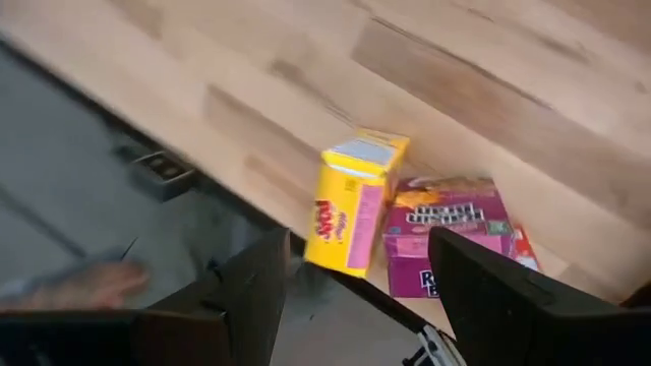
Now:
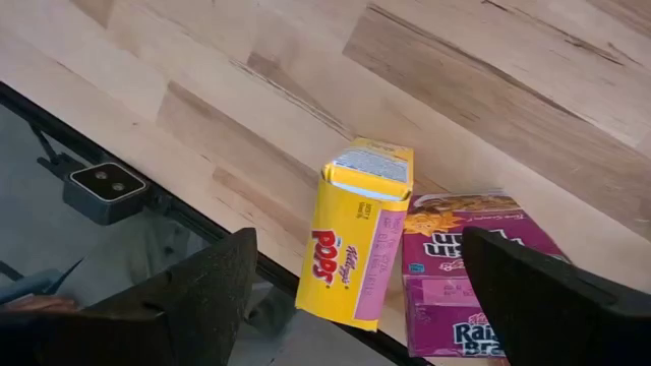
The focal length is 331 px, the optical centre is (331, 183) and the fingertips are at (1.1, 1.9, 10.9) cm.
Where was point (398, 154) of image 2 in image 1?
[392, 142]
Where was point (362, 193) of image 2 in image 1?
[348, 172]
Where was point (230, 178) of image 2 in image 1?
[258, 163]
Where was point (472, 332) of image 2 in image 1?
[434, 278]
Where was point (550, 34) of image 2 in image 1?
[526, 36]
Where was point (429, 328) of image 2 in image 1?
[401, 275]
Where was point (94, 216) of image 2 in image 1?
[152, 195]
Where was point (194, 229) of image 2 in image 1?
[230, 204]
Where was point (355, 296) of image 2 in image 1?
[346, 249]
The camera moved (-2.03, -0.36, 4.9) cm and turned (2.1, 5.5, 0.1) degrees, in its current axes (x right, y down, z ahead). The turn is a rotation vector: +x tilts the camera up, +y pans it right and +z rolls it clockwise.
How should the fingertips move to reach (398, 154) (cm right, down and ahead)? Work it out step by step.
Match in image 1: (392, 142)
Lens distortion: small
Without the rotation = (392, 142) rotated by (-2.1, -5.5, -0.1) degrees = (359, 155)
Parallax in x = 359 - 398 = -39 px
Pixels from centre = 359 - 331 = 28 px
Depth = (focal length × move right - pixels from centre × move ahead) / parallax = (331 × (-2.03) - 28 × 4.9) / (-39) = (-671.93 - 137.2) / (-39) = -809.13 / (-39) = 20.7 cm
Right of the camera = (x - centre x) × depth / focal length = (398 - 331) × 20.7 / 331 = 4.2 cm
Down from the camera = (y - centre y) × depth / focal length = (154 - 183) × 20.7 / 331 = -1.8 cm
From the fingertips = (right, down, depth) - fingertips = (4.2, -1.8, 20.7) - (1.1, 1.9, 10.9) = (3.1, -3.7, 9.8) cm
Would closing now pinch that exact spot? no
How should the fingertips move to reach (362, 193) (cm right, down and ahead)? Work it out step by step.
Match in image 1: (348, 172)
Lens distortion: small
Without the rotation = (348, 172) rotated by (-2.1, -5.5, -0.1) degrees = (316, 184)
Parallax in x = 316 - 362 = -46 px
Pixels from centre = 316 - 331 = -15 px
Depth = (focal length × move right - pixels from centre × move ahead) / parallax = (331 × (-2.03) - (-15) × 4.9) / (-46) = (-671.93 - (-73.5)) / (-46) = -598.43 / (-46) = 13.0 cm
Right of the camera = (x - centre x) × depth / focal length = (362 - 331) × 13.0 / 331 = 1.2 cm
Down from the camera = (y - centre y) × depth / focal length = (193 - 183) × 13.0 / 331 = 0.4 cm
From the fingertips = (right, down, depth) - fingertips = (1.2, 0.4, 13.0) - (1.1, 1.9, 10.9) = (0.1, -1.5, 2.1) cm
Would closing now pinch that exact spot? no
